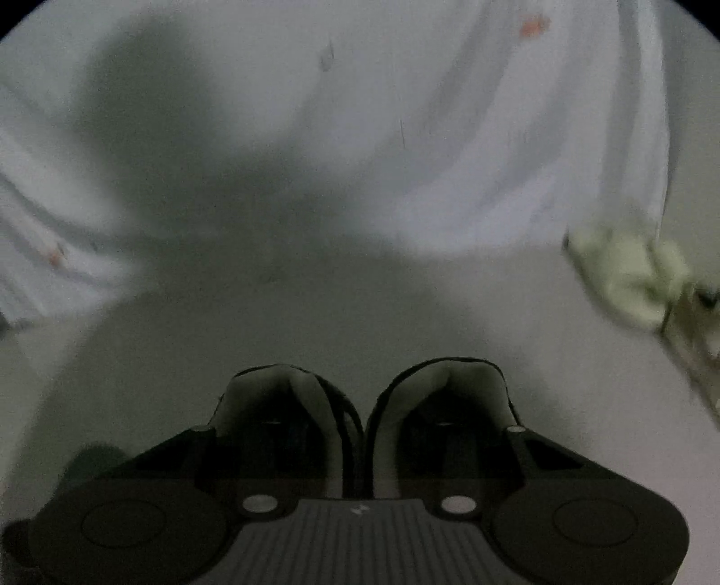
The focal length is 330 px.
camera-nearest of pixel column 575, row 338 and pixel column 119, row 209: pixel column 575, row 338
straight-line distance pixel column 92, row 293 to pixel column 515, row 225: 78 cm
deeper of pixel column 515, row 225 and pixel column 321, row 107: pixel column 515, row 225
real distance pixel column 648, row 296 to pixel column 321, row 107: 52 cm
proximity winner pixel column 648, row 296 vs pixel column 182, row 183: pixel column 648, row 296
lens-to-pixel column 92, row 293 distance: 49 cm
range pixel column 575, row 338 to pixel column 119, row 209: 67 cm
